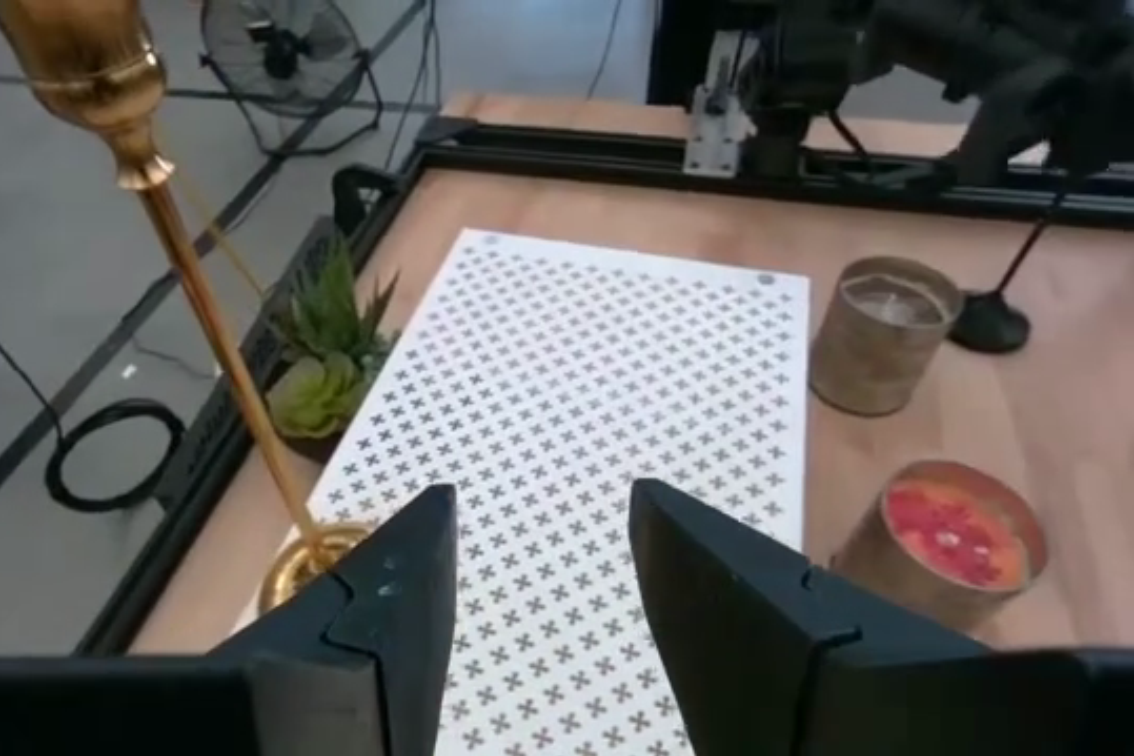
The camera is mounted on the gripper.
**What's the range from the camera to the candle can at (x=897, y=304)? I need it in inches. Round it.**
About 18 inches.

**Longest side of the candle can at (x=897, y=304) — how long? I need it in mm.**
About 114 millimeters.

